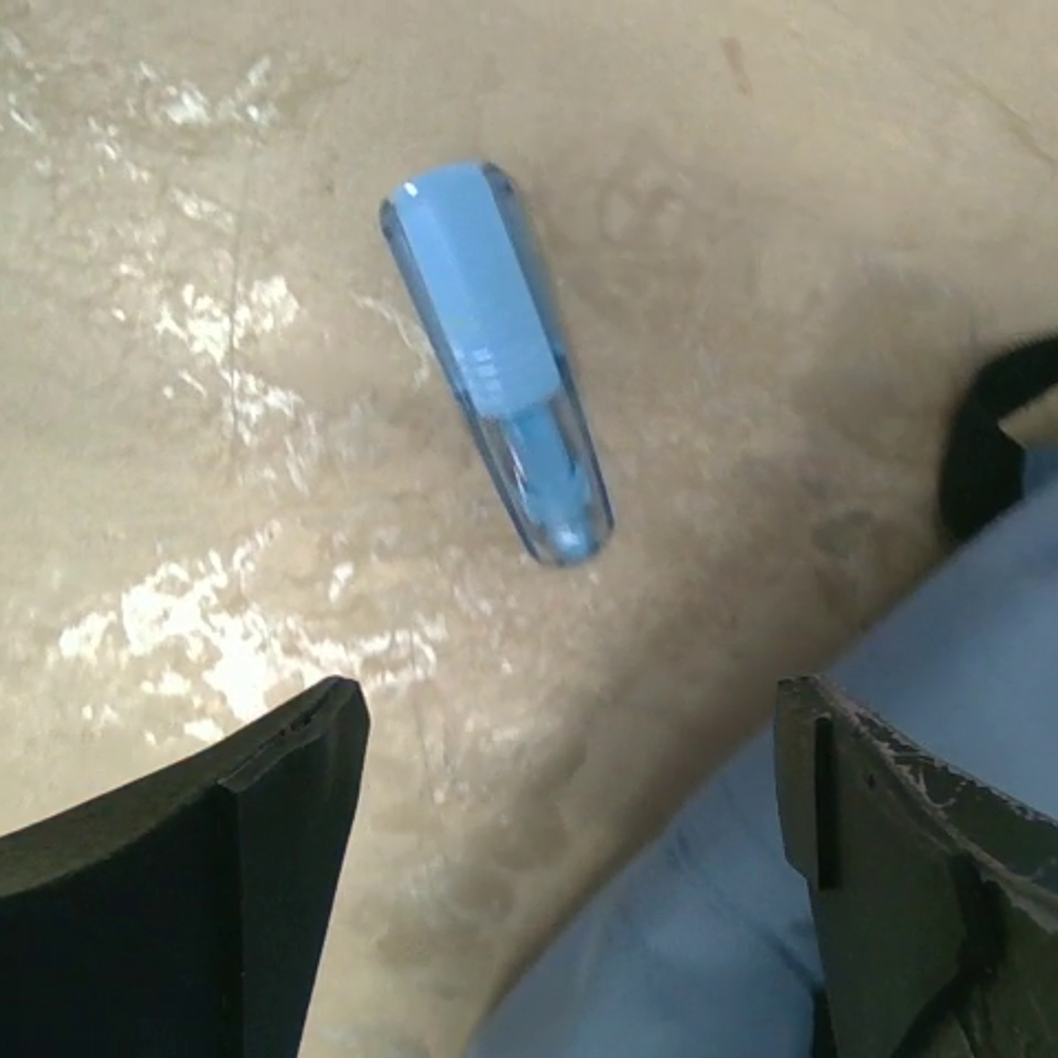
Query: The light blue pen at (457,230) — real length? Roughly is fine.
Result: 8 centimetres
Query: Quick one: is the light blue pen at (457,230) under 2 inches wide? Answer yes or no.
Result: Yes
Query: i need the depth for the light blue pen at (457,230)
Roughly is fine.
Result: 18 centimetres
